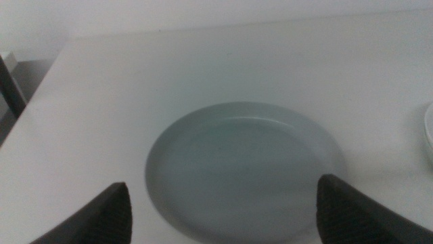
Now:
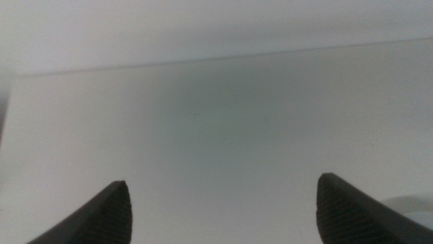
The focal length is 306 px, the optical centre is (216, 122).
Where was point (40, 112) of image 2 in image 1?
[84, 55]
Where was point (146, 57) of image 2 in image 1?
[181, 21]
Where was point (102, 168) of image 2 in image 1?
[135, 83]
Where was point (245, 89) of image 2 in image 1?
[274, 37]
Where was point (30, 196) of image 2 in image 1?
[66, 100]
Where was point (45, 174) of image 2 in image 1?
[82, 87]
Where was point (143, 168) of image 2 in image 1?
[175, 83]
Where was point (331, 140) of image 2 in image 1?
[369, 63]
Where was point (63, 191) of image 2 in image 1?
[97, 97]
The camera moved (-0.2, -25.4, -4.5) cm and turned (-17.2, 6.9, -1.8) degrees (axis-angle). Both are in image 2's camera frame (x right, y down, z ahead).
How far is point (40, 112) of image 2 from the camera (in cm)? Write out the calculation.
Same point in image 1: (84, 55)
Lens distortion: small
Without the rotation = (84, 55) rotated by (17.2, -6.9, 1.8) degrees = (20, -66)
Disparity in y = -66 − 112 = -178 px
Pixels from centre = -66 − 122 = -188 px
Depth = (focal length × move down − pixels from centre × move ahead) ÷ disparity = (306 × (-25.4) − (-188) × (-4.5)) ÷ (-178) = (-7772.4 − 846) ÷ (-178) = -8618.4 ÷ (-178) = 48.4 cm
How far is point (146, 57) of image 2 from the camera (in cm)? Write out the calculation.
Same point in image 1: (181, 21)
Lens distortion: small
Without the rotation = (181, 21) rotated by (17.2, -6.9, 1.8) degrees = (139, -102)
Disparity in y = -102 − 57 = -159 px
Pixels from centre = -102 − 122 = -224 px
Depth = (focal length × move down − pixels from centre × move ahead) ÷ disparity = (306 × (-25.4) − (-224) × (-4.5)) ÷ (-159) = (-7772.4 − 1008) ÷ (-159) = -8780.4 ÷ (-159) = 55.2 cm
